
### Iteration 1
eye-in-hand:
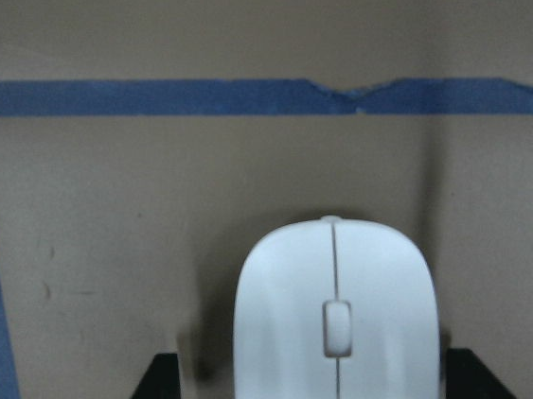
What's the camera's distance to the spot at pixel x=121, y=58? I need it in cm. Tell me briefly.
It's roughly 12.4 cm from the lens.

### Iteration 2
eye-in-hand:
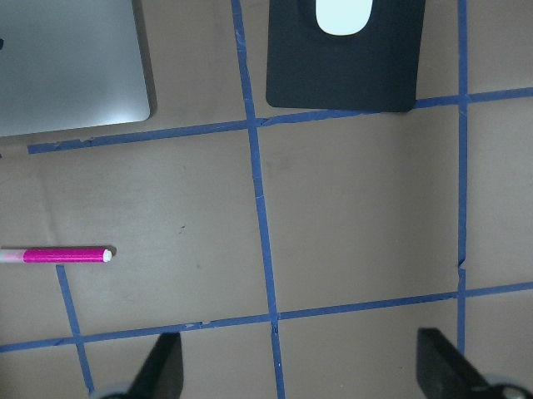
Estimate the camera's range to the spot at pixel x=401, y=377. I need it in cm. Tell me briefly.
51.2 cm.
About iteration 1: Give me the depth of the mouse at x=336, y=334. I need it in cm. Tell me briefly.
The camera is 11.9 cm from the mouse at x=336, y=334.
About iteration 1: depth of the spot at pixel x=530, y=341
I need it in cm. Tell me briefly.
That's 14.1 cm.
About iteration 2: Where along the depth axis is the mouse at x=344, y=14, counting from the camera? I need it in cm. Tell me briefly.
It's about 40.0 cm away.
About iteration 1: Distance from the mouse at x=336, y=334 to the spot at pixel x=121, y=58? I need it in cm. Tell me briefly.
It comes to 9.7 cm.
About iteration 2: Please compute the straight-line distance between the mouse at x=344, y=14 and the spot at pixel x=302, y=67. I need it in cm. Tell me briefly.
Straight line: 6.7 cm.
